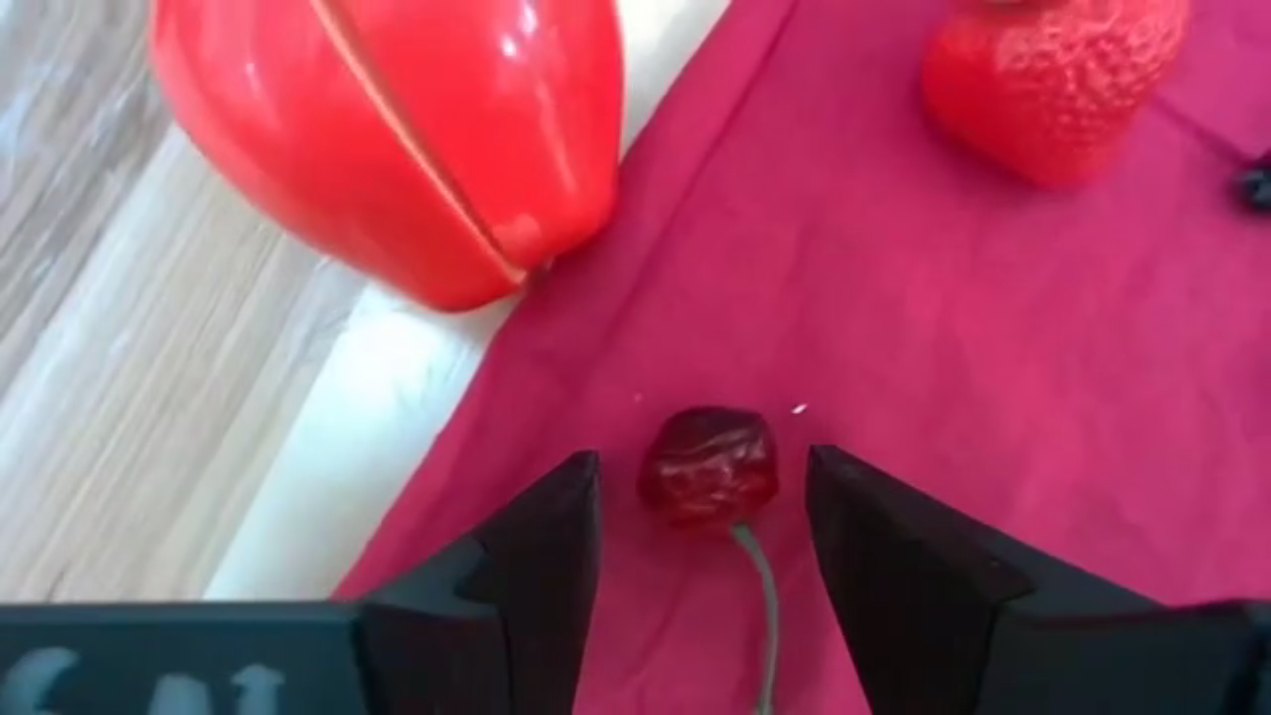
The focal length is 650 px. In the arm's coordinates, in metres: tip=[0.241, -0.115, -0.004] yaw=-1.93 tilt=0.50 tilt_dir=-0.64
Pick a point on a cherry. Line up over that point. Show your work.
Cherry: pixel (707, 463)
Going straight down, the gripper lands at: (701, 476)
Error right in the picture ~ 0.000 m
Error up in the picture ~ 0.002 m
Picture right, in the arm's axes = (cos(yaw), sin(yaw)) = (cos(-1.93), sin(-1.93)) = (-0.352, -0.936)
Picture up, in the arm's axes = (-sin(yaw), cos(yaw)) = (0.936, -0.352)
Move = error right * picture right + error up * picture up = 0.000 * (-0.352, -0.936) + 0.002 * (0.936, -0.352) = (0.002, -0.001) m
New position = tip + move = (0.241, -0.115) + (0.002, -0.001) = (0.243, -0.116) m
Length of the move = sqrt(0.002**2 + (-0.001)**2) = 0.002 m
Already lined up (within 0.02 m)? 0.002 < 0.02, so yes
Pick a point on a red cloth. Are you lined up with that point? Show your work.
Red cloth: pixel (1033, 340)
Going straight down, the gripper lands at: (701, 476)
Error right in the picture ~ 0.068 m
Error up in the picture ~ 0.026 m
Picture right, in the arm's axes = (cos(yaw), sin(yaw)) = (cos(-1.93), sin(-1.93)) = (-0.352, -0.936)
Picture up, in the arm's axes = (-sin(yaw), cos(yaw)) = (0.936, -0.352)
Move = error right * picture right + error up * picture up = 0.068 * (-0.352, -0.936) + 0.026 * (0.936, -0.352) = (0.000, -0.073) m
New position = tip + move = (0.241, -0.115) + (0.000, -0.073) = (0.241, -0.188) m
Length of the move = sqrt(0.000**2 + (-0.073)**2) = 0.073 m
Lined up (within 0.02 m)? 0.073 >= 0.02, so no
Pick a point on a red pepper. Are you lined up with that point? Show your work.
Red pepper: pixel (408, 130)
Going straight down, the gripper lands at: (701, 476)
Error right in the picture ~ -0.042 m
Error up in the picture ~ 0.042 m
Picture right, in the arm's axes = (cos(yaw), sin(yaw)) = (cos(-1.93), sin(-1.93)) = (-0.352, -0.936)
Picture up, in the arm's axes = (-sin(yaw), cos(yaw)) = (0.936, -0.352)
Move = error right * picture right + error up * picture up = -0.042 * (-0.352, -0.936) + 0.042 * (0.936, -0.352) = (0.054, 0.025) m
New position = tip + move = (0.241, -0.115) + (0.054, 0.025) = (0.295, -0.090) m
Length of the move = sqrt(0.054**2 + 0.025**2) = 0.060 m
Lined up (within 0.02 m)? 0.060 >= 0.02, so no
